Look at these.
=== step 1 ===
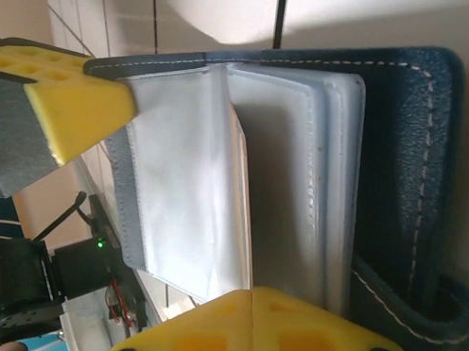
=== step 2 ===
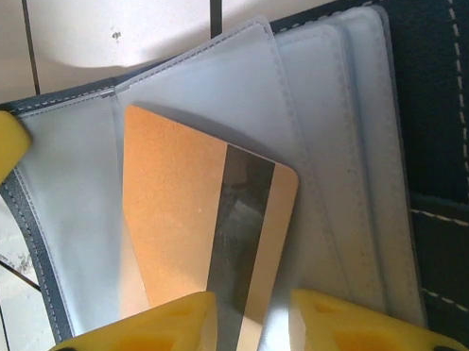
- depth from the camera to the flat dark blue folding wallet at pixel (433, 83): 68 mm
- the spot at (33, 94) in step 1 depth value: 139 mm
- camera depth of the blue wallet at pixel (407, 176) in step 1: 73 mm
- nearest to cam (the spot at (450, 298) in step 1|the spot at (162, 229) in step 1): the spot at (450, 298) in step 1
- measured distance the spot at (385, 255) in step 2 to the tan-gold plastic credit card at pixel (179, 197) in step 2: 55 mm
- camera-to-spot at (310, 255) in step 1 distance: 89 mm
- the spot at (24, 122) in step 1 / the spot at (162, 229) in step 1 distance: 70 mm
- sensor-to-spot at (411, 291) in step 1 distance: 75 mm
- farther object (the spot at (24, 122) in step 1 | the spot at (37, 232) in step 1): the spot at (37, 232) in step 1
